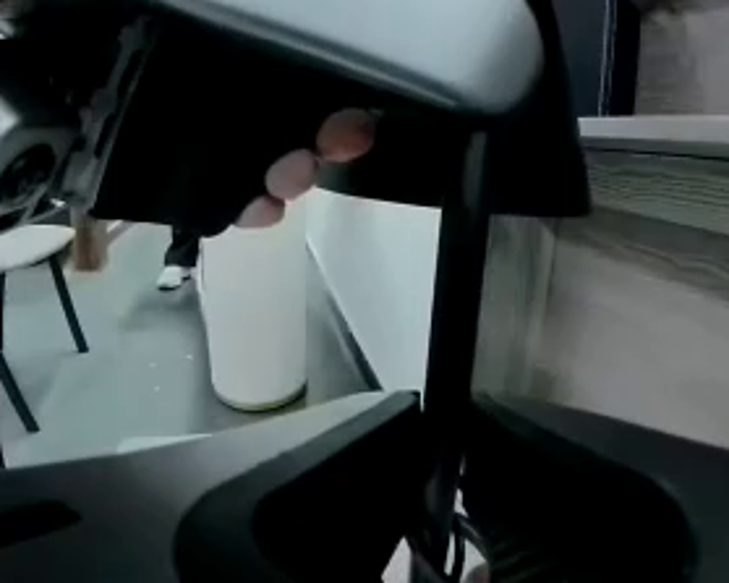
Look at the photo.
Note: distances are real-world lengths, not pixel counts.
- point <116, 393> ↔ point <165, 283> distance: 90.7 centimetres
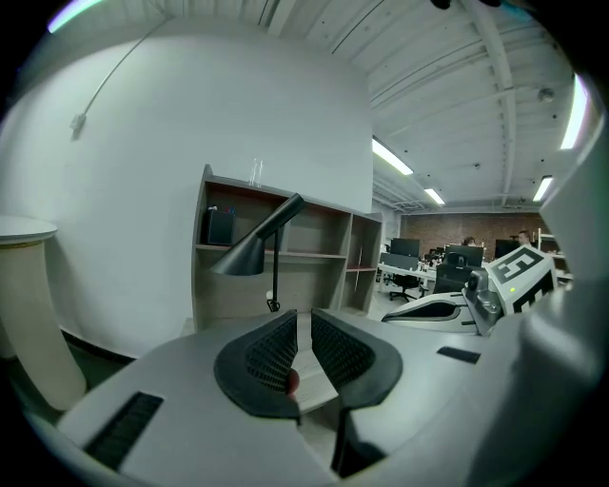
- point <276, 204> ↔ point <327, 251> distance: 36.8 centimetres
